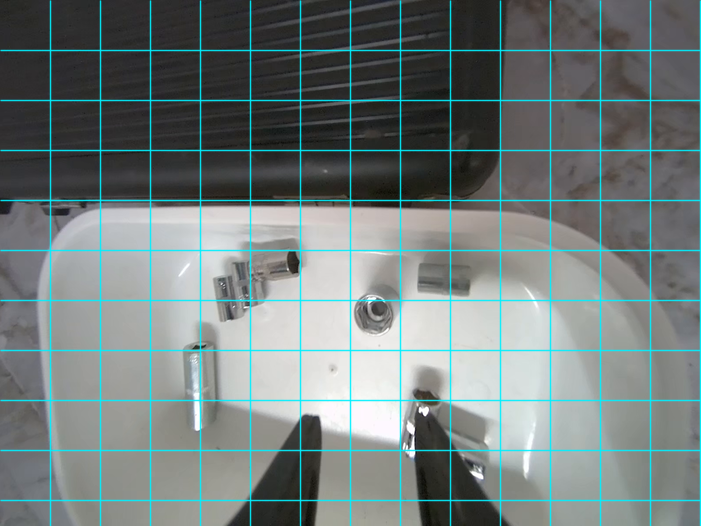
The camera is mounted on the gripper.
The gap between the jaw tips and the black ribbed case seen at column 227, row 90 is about 12 centimeters.
